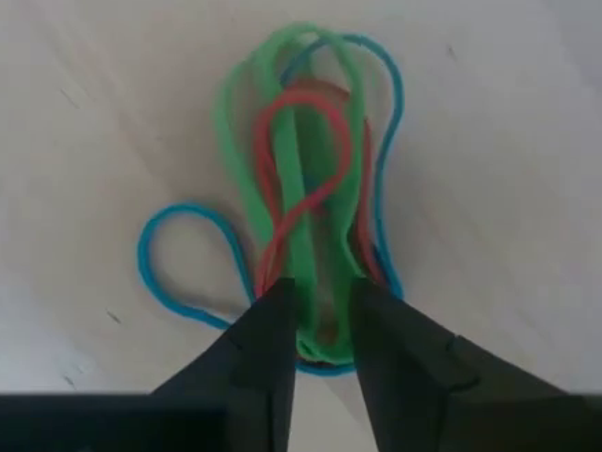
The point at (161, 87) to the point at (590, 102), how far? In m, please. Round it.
0.10 m
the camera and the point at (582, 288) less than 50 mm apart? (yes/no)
no
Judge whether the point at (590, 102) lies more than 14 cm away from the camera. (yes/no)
no
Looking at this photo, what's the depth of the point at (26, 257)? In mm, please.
111 mm
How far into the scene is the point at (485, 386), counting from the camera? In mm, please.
58 mm
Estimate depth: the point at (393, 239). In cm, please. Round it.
11 cm
